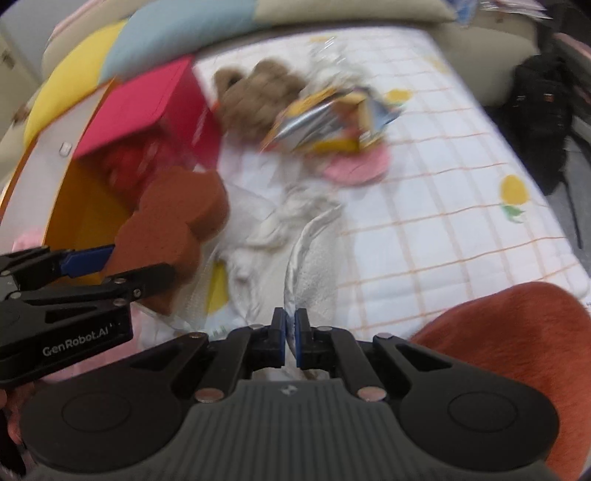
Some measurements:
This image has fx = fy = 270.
Q1. Is the brown teddy bear at pixel <259, 96> further back in the scene than the spot at <96, 136>?
A1. yes

Q2. Is the spot at <102, 258> further back in the scene than the spot at <475, 100>?
A2. no

Q3. Is the spot at <214, 56> further back in the scene than the spot at <119, 234>?
A3. yes

Q4. What distance is the spot at <196, 125> from the camera at, in centimeters?
A4. 26.5

Q5. What's the depth of the spot at <194, 149> in this frame, in centimeters?
A5. 26.2

